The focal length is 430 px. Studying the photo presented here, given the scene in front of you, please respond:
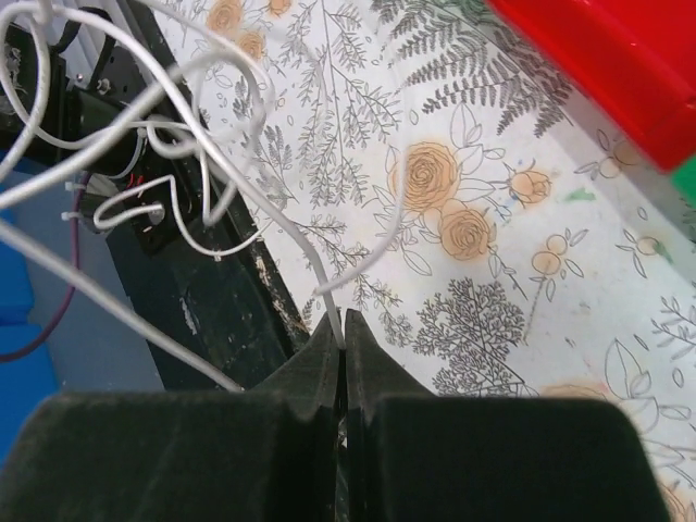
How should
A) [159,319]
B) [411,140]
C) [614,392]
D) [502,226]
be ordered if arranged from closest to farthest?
[614,392] → [502,226] → [411,140] → [159,319]

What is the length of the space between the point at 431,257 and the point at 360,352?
144 mm

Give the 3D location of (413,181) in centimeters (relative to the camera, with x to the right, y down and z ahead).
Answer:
(3.7, -4.8, 24.4)

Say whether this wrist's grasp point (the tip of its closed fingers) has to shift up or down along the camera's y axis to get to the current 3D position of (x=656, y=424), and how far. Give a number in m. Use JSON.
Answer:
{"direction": "down", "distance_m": 0.049}

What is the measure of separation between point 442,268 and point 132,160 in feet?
0.895

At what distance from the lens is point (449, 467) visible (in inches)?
1.19

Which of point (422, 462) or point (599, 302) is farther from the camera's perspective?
point (599, 302)

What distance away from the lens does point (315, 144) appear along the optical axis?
278 mm

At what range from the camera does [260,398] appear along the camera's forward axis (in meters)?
0.034

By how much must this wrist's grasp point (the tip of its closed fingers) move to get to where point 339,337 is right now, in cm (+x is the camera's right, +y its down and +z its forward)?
(-0.1, 0.0, -3.7)

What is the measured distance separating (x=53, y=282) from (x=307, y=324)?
0.319 m

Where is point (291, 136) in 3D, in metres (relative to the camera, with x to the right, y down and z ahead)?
(-0.038, -0.087, 0.288)

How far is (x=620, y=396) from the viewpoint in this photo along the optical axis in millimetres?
189

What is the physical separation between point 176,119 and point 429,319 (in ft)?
0.895

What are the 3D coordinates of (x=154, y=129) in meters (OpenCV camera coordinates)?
(-0.162, -0.114, 0.355)

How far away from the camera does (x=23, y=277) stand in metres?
0.453

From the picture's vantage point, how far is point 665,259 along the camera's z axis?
0.184 meters

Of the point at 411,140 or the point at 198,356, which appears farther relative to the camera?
the point at 198,356

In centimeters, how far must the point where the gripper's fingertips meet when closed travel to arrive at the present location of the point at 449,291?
9.8

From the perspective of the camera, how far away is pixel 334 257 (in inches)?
10.51

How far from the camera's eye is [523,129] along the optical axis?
21.5cm

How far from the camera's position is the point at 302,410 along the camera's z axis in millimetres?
40

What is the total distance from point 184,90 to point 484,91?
0.792 feet

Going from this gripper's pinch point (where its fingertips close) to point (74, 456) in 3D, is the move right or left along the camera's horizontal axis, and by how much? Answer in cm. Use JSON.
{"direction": "left", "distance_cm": 1.9}

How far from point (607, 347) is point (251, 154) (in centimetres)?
24.6

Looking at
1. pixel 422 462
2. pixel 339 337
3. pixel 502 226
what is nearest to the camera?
pixel 422 462

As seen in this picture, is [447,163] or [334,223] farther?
[334,223]
